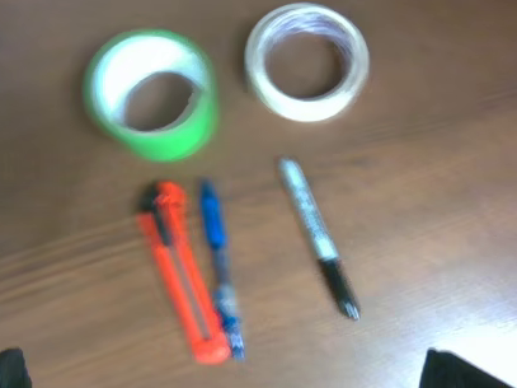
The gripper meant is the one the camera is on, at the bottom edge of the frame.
**Left or right: where is the tape roll at [144, 54] relative to the jaws? Answer in a sentence.**
In the photo, the tape roll at [144, 54] is found to the left of the gripper.

**To grab the blue pen at [211, 205], do I steer left or right? Answer in a sentence.**
Relative to the gripper, the blue pen at [211, 205] is on the left.

**How far vertically does the tape roll at [144, 54] sit from the gripper's forward line, in the gripper's own frame? Answer in a sentence.**
In the wrist camera image, the vertical offset of the tape roll at [144, 54] from the gripper's pointing line is 5.5 centimeters up.

